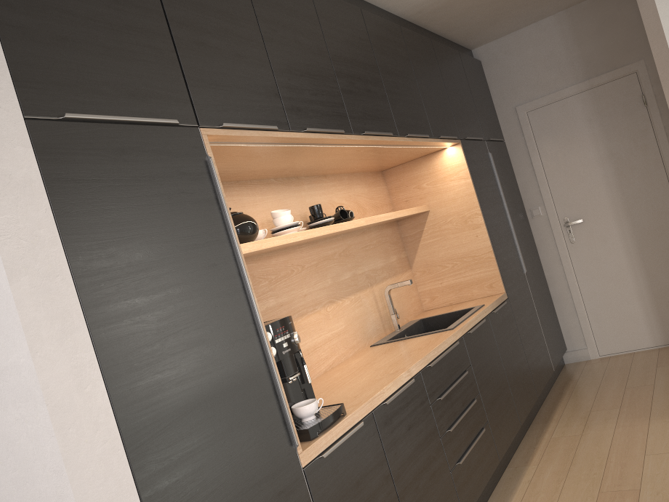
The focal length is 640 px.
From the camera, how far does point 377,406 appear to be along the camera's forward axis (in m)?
2.47

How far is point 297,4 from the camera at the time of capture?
274cm

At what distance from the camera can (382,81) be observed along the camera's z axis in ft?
11.0

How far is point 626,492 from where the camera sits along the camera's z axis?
289 cm

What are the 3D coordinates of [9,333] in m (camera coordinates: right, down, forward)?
(-0.67, 0.17, 1.34)

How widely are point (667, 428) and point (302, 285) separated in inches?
82.8

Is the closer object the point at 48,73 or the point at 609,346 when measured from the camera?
the point at 48,73

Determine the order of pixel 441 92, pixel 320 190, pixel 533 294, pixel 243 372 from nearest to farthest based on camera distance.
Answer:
pixel 243 372
pixel 320 190
pixel 441 92
pixel 533 294

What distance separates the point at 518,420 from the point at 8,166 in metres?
3.21

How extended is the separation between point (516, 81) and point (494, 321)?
89.3 inches

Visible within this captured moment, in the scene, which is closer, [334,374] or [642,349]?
[334,374]

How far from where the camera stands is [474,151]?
14.6 ft

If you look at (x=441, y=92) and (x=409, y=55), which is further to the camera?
(x=441, y=92)

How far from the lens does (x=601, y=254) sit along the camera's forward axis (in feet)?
16.6

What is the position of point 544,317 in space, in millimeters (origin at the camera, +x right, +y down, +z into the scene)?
(1603, 509, 4915)

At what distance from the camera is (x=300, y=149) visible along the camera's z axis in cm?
273

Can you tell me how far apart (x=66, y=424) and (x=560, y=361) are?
456cm

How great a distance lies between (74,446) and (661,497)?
2.50 meters

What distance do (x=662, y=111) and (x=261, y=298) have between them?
3.48 meters

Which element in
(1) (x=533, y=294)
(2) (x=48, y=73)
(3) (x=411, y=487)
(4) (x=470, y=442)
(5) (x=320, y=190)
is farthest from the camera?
(1) (x=533, y=294)

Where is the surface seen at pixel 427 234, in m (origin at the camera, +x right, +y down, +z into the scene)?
(0.64, -0.11, 4.43)

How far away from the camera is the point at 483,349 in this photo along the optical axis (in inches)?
142

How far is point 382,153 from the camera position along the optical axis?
363cm
